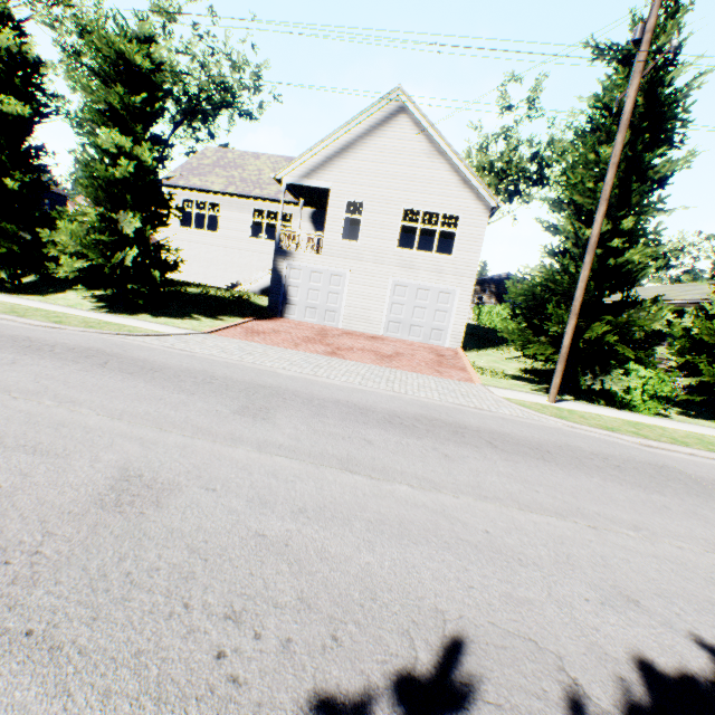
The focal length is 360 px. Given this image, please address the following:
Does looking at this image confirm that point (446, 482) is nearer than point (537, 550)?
No

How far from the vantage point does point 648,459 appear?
7.19m

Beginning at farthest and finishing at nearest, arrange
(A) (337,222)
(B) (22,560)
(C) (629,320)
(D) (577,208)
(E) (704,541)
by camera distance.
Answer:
1. (A) (337,222)
2. (D) (577,208)
3. (C) (629,320)
4. (E) (704,541)
5. (B) (22,560)

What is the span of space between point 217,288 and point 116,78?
9670 mm

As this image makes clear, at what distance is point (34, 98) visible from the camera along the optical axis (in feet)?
50.3

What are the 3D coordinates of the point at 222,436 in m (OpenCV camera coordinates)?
(-1.93, 1.13, 5.12)

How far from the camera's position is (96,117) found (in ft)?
44.2

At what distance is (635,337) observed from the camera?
10.9 m

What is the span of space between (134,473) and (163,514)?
2.83ft

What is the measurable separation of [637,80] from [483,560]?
12321mm

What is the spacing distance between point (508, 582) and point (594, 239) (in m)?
9.97

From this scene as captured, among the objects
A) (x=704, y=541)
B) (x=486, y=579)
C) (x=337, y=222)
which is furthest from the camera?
(x=337, y=222)

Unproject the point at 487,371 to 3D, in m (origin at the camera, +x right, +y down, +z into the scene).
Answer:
(5.46, 0.59, 15.01)

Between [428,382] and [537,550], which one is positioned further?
[428,382]

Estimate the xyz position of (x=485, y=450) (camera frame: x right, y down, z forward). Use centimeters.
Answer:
(222, 162, 620)

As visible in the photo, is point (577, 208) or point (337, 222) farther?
point (337, 222)

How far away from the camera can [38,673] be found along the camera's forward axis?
1.94 m

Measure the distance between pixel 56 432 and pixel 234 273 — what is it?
21.3 metres

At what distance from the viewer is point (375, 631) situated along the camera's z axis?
2502 mm

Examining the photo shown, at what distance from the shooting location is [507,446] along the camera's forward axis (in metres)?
6.61

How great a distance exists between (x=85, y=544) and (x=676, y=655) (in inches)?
183

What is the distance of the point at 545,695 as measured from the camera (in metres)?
2.26

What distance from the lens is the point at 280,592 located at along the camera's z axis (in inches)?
106
